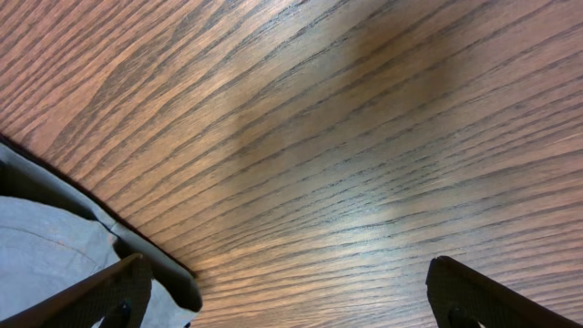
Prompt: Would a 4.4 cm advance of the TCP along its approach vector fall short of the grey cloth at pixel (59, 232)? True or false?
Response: True

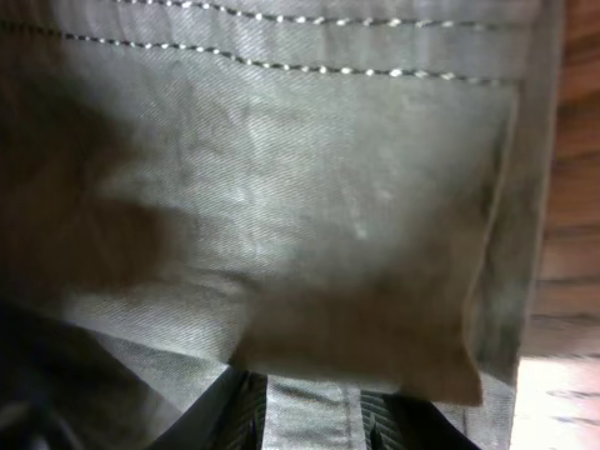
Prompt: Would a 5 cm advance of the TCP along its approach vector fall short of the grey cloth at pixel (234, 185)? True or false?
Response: False

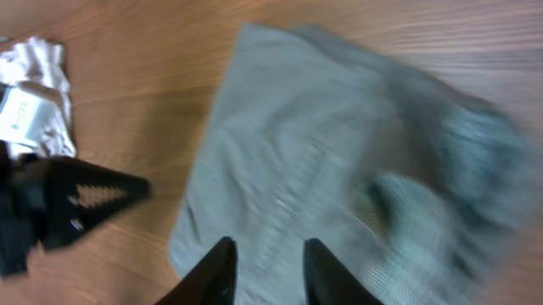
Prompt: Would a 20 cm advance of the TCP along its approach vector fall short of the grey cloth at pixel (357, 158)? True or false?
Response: False

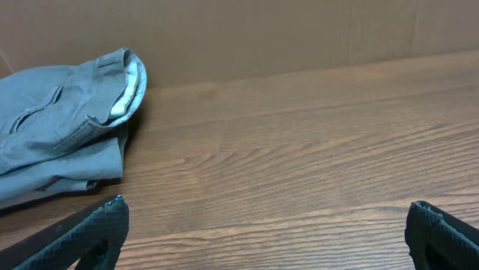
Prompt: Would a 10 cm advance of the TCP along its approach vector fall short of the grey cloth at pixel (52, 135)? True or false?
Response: True

